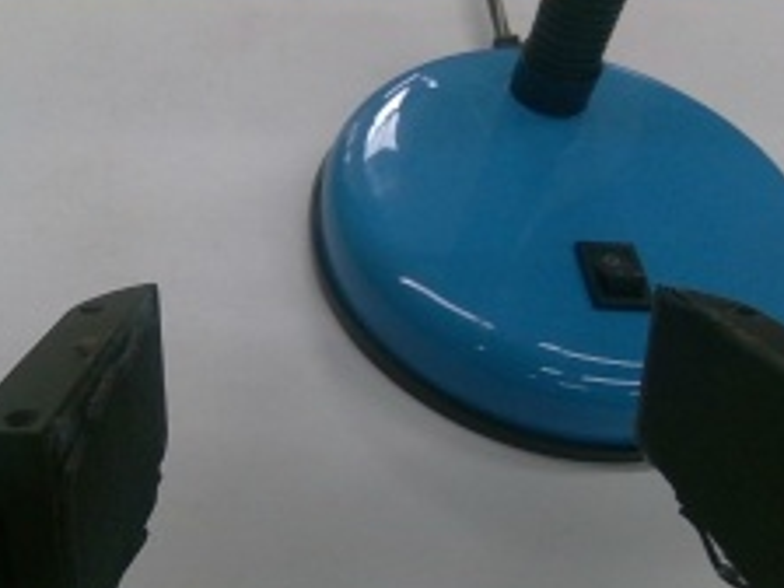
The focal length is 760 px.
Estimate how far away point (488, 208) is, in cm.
19.7
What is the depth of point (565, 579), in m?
0.16
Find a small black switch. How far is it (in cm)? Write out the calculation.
Location: (617, 281)
Endpoints: (586, 276), (645, 276)
Apparent size = 645 − 586 = 59 px
True size ≈ 1.5 cm
Depth = focal length × true size / apparent size = 760 × 1.5 / 59 = 19.3 cm
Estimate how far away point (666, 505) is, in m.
0.18
